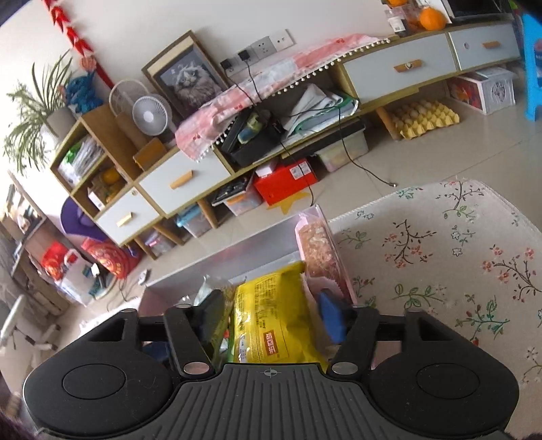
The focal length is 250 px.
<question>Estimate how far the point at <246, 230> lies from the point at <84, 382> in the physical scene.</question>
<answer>0.961 m.</answer>
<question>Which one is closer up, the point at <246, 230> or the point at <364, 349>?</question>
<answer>The point at <364, 349>.</answer>
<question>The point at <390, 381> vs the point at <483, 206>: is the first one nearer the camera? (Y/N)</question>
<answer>Y.</answer>
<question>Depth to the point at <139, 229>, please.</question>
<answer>1.103 m.</answer>
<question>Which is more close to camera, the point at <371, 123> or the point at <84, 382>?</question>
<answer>The point at <84, 382>.</answer>
